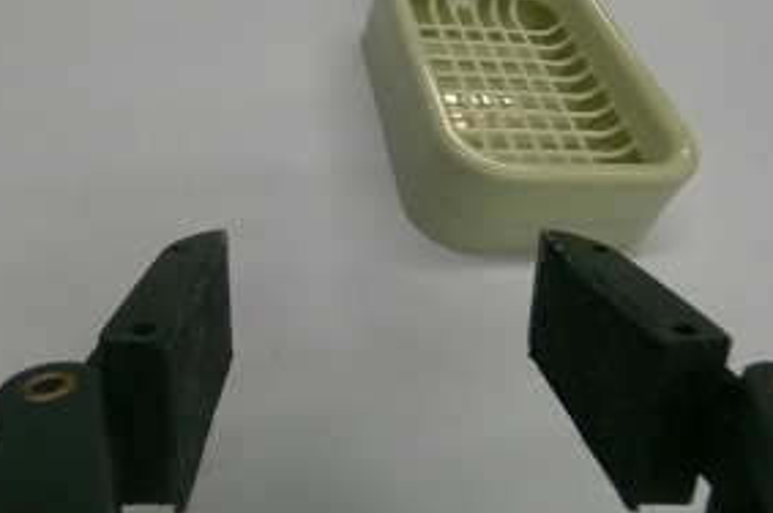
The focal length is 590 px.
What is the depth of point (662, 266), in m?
0.190
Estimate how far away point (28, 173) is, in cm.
17.7
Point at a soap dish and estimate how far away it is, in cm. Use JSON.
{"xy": [525, 96], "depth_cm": 20.8}
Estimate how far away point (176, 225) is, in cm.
17.3
